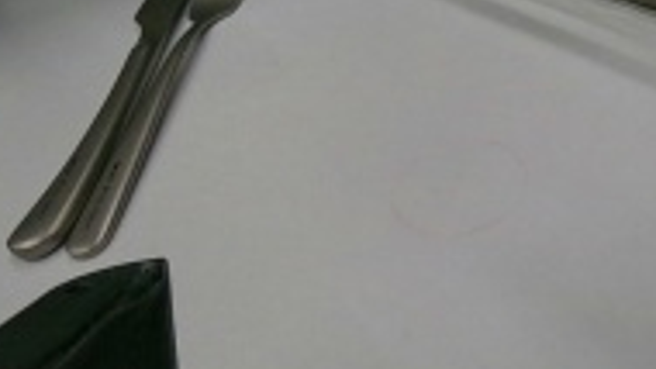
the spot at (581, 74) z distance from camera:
23.2 cm
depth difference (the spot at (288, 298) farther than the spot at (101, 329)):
12.6 cm
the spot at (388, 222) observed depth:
21.1 cm
